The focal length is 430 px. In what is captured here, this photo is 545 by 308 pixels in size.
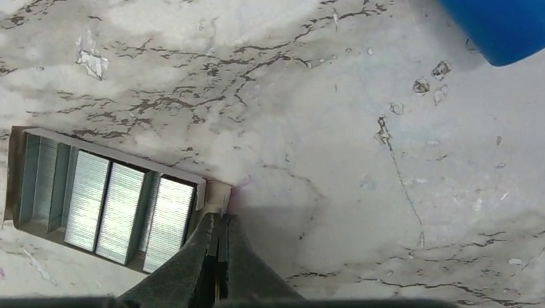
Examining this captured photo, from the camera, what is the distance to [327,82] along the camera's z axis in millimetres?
136

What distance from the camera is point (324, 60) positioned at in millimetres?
135

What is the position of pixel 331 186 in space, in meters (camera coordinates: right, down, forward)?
(0.019, 0.011, 0.143)

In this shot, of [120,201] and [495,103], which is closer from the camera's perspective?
[495,103]

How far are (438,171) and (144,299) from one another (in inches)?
3.89

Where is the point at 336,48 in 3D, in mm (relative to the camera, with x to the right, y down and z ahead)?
(19, -32, 134)

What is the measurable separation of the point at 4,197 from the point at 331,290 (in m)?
0.131

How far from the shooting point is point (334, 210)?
14.5 centimetres

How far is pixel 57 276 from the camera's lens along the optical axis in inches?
6.59

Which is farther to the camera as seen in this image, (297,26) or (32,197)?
(32,197)

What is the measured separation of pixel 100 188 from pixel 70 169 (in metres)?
0.014

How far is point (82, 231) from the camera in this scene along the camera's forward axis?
6.22 inches

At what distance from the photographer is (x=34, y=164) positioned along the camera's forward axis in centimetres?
15.6

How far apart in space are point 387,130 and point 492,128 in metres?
0.030

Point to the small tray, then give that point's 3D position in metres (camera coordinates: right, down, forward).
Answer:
(36, 190), at (-0.090, 0.014, 0.158)

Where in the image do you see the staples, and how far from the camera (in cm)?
(115, 207), 15.3 cm

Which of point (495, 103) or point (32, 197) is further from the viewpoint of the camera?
point (32, 197)

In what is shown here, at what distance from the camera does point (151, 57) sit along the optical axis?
143 millimetres

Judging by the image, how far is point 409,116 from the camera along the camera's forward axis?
135 mm
